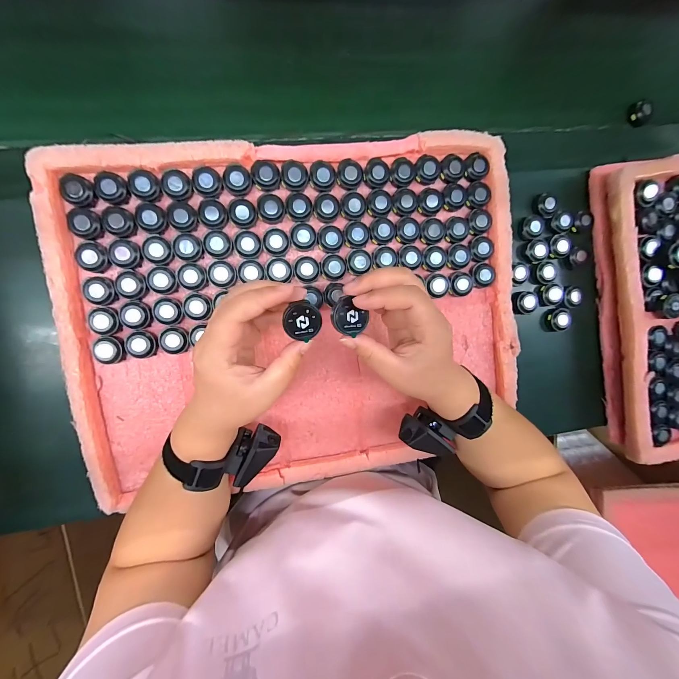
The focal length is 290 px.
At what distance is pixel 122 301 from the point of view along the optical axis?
310 millimetres

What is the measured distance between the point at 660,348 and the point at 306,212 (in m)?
0.480

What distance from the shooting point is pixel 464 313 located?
0.368 m

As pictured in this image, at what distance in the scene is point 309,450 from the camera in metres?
0.356

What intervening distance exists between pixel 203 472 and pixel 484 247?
38.3 cm

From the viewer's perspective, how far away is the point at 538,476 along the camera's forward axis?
0.317 meters

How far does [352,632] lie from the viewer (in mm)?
201

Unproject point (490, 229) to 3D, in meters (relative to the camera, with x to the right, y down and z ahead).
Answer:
(0.186, -0.135, 0.358)

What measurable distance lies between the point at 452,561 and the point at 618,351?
0.366 m

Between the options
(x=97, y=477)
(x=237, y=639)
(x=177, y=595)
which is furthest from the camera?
(x=97, y=477)

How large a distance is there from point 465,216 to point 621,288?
22.1cm

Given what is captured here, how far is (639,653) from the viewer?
0.546 ft

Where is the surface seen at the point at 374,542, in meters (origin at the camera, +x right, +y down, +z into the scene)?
(0.030, 0.176, 0.252)

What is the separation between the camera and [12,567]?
48.6 centimetres

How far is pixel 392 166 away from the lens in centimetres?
33.2

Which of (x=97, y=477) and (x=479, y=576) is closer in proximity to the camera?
(x=479, y=576)

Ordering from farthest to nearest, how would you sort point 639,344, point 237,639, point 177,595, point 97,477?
point 639,344
point 97,477
point 177,595
point 237,639

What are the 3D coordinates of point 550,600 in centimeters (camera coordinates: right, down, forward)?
(14.1, 17.4, 19.5)

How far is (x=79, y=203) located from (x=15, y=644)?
0.706 meters

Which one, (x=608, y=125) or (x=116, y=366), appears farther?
(x=608, y=125)

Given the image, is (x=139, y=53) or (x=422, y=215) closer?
(x=422, y=215)

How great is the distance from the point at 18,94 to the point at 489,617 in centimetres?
71.1

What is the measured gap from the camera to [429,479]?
460 millimetres
